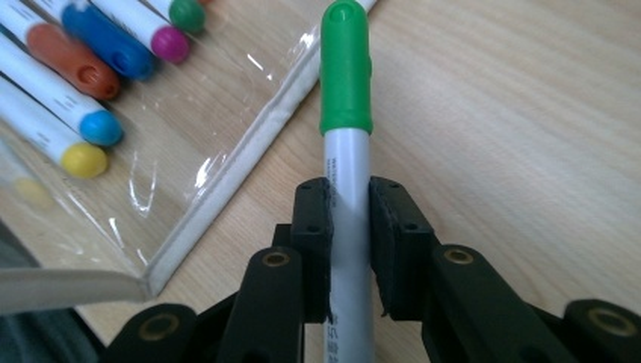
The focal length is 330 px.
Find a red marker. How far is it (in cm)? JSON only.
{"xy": [56, 49], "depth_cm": 14.4}
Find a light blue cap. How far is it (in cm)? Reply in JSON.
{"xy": [100, 130], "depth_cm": 13.6}
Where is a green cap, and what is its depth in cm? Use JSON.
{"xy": [194, 17], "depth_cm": 14.3}
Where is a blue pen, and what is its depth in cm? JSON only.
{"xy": [88, 24], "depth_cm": 14.4}
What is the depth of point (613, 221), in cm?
11.4
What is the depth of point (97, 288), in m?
0.10
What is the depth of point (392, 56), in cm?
13.9
